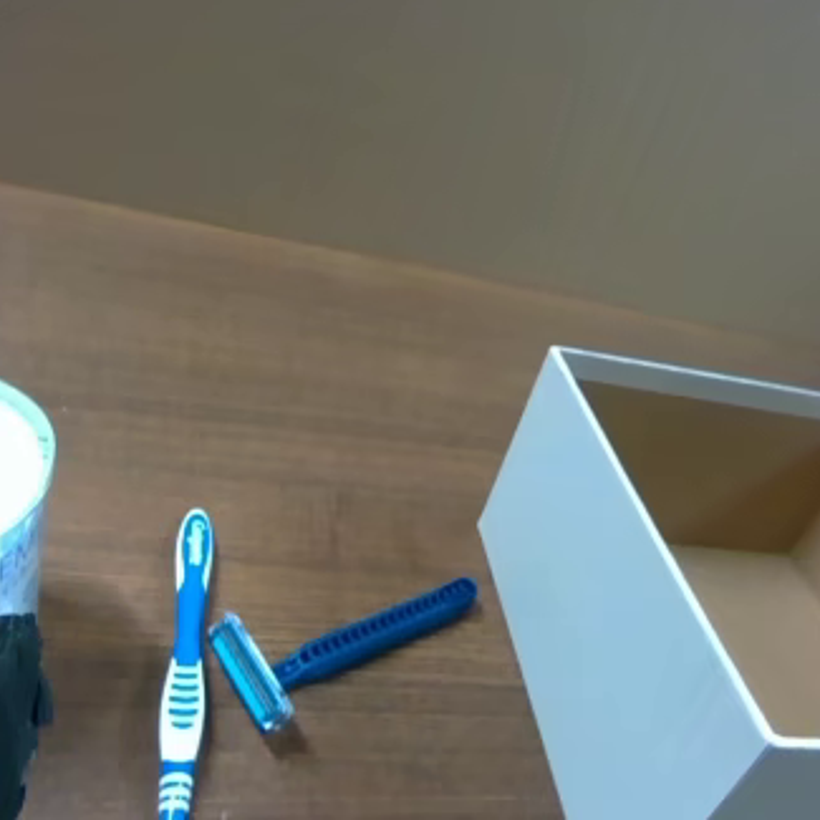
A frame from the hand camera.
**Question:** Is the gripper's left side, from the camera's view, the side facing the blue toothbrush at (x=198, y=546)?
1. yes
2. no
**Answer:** 1

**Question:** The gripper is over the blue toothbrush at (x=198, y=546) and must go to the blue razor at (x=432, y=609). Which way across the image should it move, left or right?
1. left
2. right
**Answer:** 2

